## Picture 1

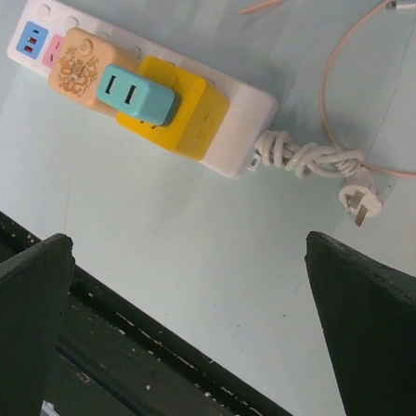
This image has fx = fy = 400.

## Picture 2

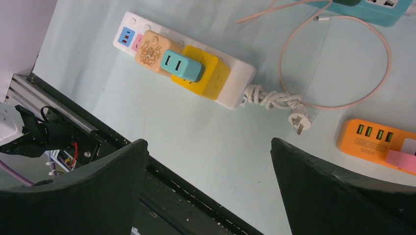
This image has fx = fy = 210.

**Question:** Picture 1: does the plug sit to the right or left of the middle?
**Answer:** Right

